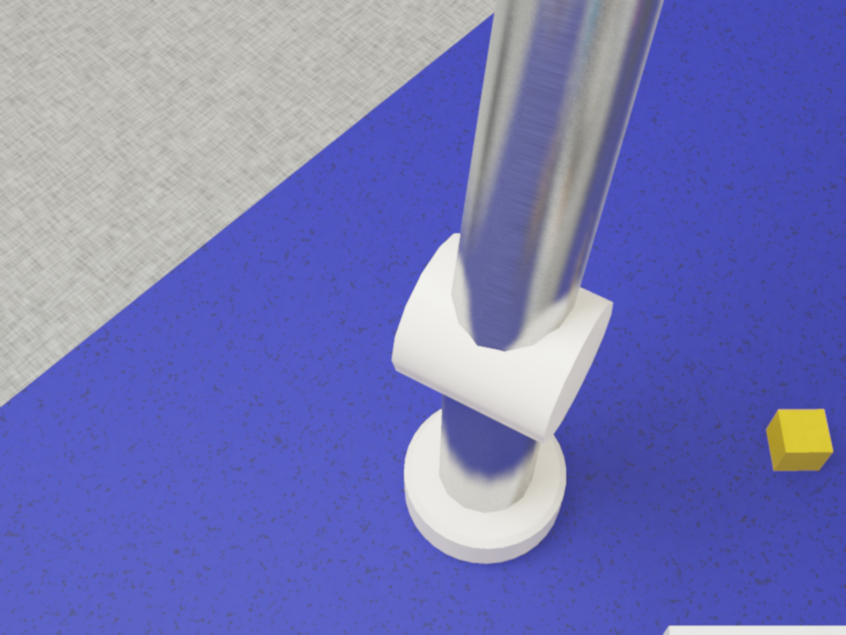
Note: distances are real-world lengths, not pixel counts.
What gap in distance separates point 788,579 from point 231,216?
1.434 meters

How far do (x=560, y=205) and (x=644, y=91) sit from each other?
484 mm

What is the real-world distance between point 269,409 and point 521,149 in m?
0.377

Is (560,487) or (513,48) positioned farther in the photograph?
(560,487)

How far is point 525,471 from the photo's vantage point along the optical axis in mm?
653

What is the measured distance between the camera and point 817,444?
2.349 feet

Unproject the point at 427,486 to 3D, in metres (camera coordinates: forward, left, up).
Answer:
(0.695, -0.003, -0.101)

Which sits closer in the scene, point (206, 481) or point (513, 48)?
point (513, 48)

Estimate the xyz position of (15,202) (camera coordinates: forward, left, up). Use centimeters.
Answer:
(199.7, 70.4, 19.9)

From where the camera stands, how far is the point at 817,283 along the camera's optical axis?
811mm

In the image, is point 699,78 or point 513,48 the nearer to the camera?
point 513,48

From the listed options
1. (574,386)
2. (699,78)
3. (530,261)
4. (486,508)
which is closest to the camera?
(530,261)

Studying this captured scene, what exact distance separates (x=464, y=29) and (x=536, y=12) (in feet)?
6.161

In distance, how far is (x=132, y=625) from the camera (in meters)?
0.686

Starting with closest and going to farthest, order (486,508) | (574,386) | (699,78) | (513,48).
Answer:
1. (513,48)
2. (574,386)
3. (486,508)
4. (699,78)

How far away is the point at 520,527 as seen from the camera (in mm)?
682

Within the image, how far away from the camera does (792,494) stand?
0.731 metres

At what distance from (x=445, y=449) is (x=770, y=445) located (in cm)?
23.2

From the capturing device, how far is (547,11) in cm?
38.2

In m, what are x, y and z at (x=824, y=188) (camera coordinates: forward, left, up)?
(0.853, -0.296, 0.095)

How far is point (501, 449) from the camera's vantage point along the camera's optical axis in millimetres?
608

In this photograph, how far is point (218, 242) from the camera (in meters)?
0.826

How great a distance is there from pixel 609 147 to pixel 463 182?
1.388 feet
